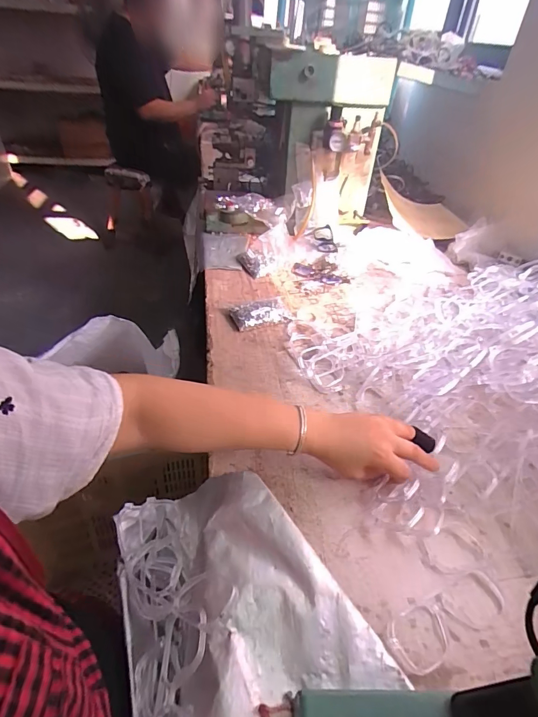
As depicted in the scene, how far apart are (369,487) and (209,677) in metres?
0.279

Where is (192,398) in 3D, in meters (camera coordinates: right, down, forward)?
(-0.084, 0.044, 0.446)

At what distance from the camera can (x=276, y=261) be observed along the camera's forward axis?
3.288 feet

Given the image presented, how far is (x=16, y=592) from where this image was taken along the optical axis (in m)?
0.252

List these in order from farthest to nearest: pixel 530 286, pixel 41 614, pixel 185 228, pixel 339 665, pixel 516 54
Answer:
pixel 185 228 → pixel 516 54 → pixel 530 286 → pixel 339 665 → pixel 41 614

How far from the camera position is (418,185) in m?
1.456

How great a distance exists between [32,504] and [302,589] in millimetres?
272

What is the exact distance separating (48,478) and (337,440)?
0.314 metres

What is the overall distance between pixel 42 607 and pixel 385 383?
1.849 ft

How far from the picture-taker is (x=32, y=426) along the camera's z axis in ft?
0.898

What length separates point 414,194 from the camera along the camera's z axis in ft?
4.794

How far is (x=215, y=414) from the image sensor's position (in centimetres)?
45.4

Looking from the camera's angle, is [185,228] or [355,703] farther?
[185,228]

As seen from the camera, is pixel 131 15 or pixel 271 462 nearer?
pixel 271 462

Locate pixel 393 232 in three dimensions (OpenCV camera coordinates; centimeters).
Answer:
(32.7, -33.3, 106.7)

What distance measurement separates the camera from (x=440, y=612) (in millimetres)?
425

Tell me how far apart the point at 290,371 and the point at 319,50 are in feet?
2.319

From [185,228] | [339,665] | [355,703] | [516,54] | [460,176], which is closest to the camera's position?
[355,703]

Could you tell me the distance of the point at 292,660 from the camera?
374mm

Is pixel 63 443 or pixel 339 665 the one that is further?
pixel 339 665

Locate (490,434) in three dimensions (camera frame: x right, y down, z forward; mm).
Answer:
(328, 113, 599)

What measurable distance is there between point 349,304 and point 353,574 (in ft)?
1.936

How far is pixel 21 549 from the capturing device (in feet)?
0.833
